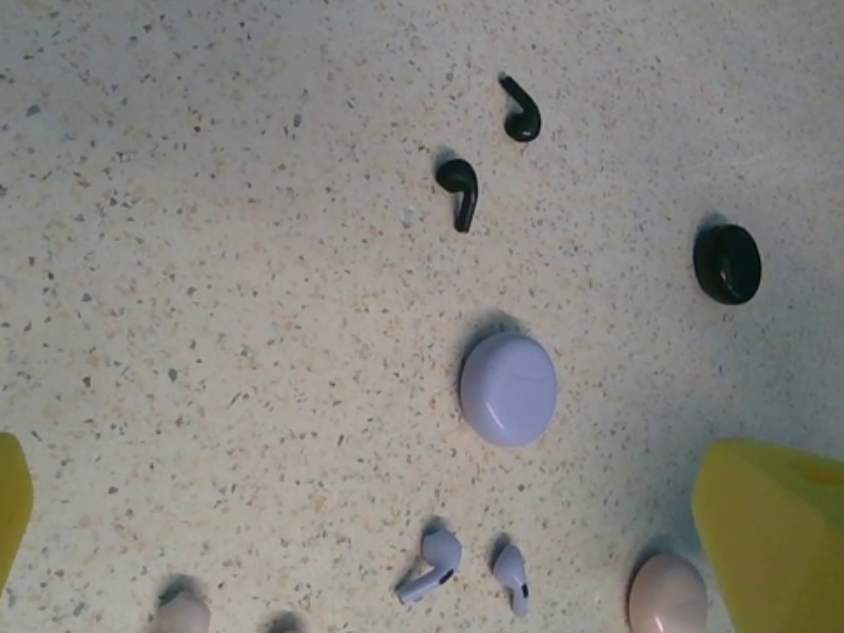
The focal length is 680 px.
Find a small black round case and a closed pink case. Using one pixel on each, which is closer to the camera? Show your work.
Small black round case: pixel (729, 264), depth ≈ 39.5 cm
Closed pink case: pixel (665, 597), depth ≈ 33.6 cm
Depths: 33.6 < 39.5
Closer: closed pink case
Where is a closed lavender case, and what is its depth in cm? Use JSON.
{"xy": [508, 387], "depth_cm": 28.7}
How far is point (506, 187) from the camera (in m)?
0.325
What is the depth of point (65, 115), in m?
0.218
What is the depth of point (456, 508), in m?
0.290
